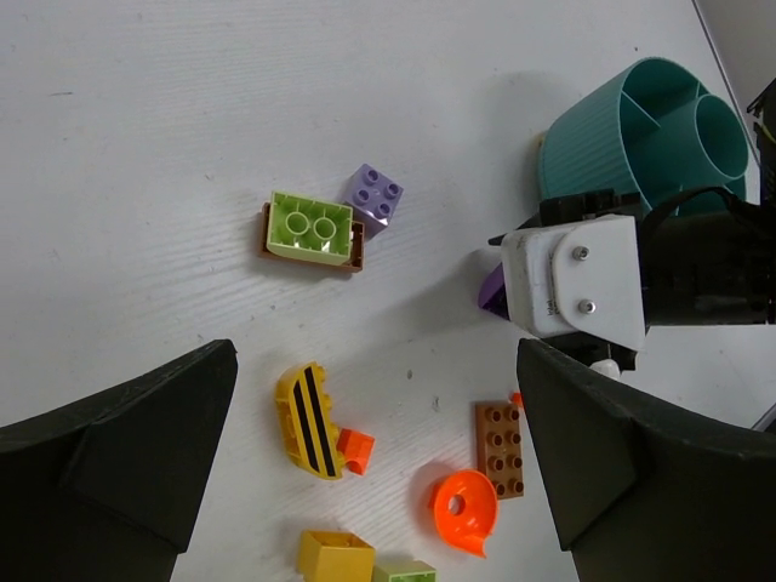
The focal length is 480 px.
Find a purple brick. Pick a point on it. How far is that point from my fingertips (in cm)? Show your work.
Where the fingertips would meet: at (372, 349), depth: about 14.9 cm
Purple brick: at (372, 194), depth: about 30.2 cm
Forward = object depth - fingertip depth = 30.2 - 14.9 = 15.3 cm
Right of the fingertips: about -0.6 cm
Down from the fingertips: about -8.2 cm
Distance = sqrt(forward^2 + right^2 + down^2) = sqrt(15.3^2 + (-0.6)^2 + (-8.2)^2) = 17.4 cm
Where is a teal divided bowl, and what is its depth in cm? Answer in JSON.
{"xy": [650, 133], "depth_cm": 33.6}
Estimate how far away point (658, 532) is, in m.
0.072
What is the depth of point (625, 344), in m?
0.176
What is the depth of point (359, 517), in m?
0.281
